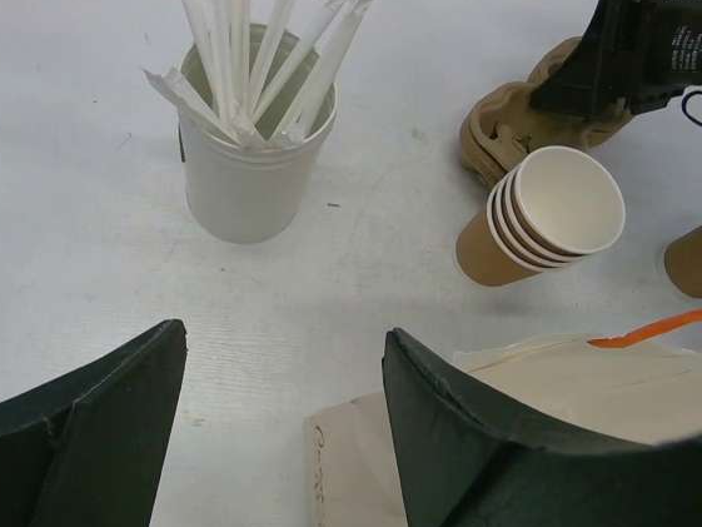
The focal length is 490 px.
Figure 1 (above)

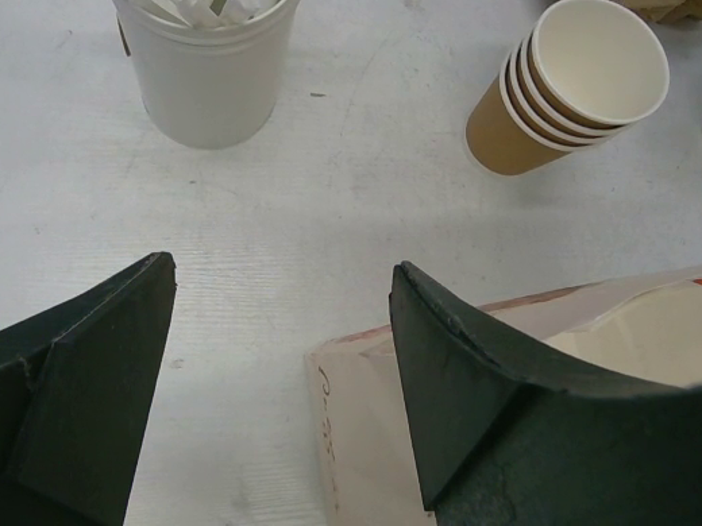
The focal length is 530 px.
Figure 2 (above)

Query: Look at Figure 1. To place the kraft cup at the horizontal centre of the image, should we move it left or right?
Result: left
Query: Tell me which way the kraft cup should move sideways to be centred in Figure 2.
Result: left
